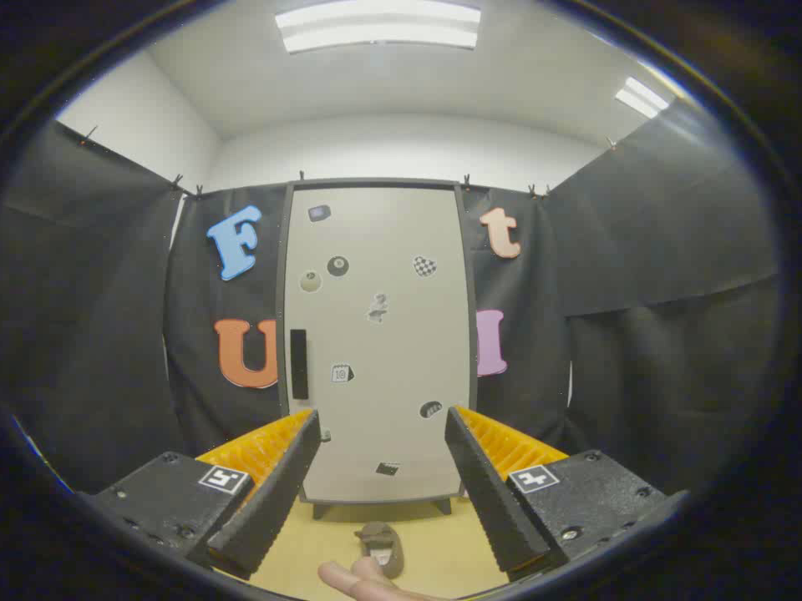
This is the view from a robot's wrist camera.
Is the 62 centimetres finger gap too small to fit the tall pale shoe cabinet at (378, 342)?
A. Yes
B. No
B.
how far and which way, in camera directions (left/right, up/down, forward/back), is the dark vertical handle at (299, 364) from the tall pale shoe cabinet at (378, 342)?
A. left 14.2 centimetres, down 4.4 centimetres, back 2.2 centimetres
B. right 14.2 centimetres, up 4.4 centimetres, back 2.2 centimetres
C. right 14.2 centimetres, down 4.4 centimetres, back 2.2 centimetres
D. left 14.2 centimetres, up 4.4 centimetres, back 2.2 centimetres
A.
